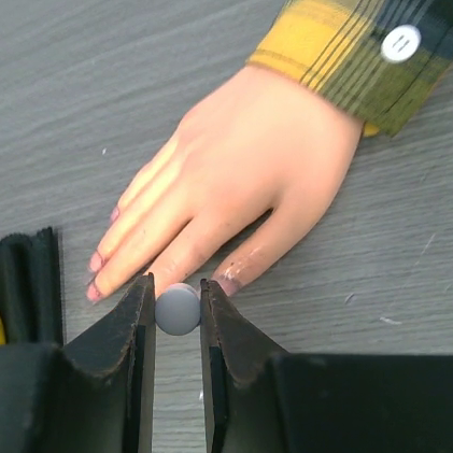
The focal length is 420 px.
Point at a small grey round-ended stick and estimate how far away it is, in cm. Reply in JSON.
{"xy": [177, 311], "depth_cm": 12.8}
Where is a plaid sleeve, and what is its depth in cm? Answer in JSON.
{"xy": [327, 41], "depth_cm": 16.9}
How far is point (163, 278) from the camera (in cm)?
20.3
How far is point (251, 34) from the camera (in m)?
0.231
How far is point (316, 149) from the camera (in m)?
0.176
